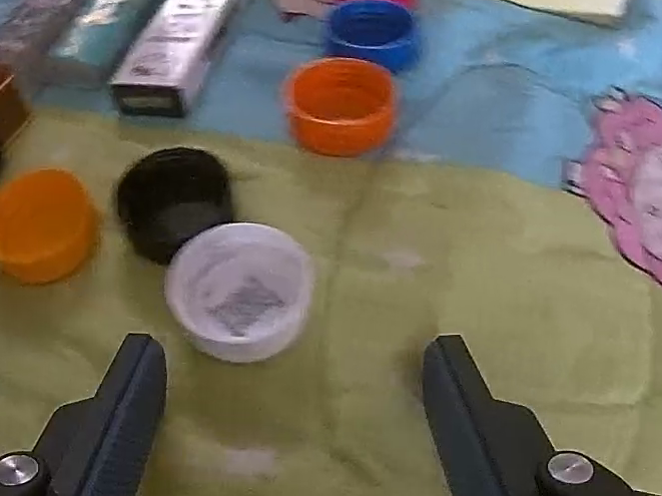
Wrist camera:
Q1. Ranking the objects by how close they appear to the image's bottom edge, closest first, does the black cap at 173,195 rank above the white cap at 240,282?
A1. no

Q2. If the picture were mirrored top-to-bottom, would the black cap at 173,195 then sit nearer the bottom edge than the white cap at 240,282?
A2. yes

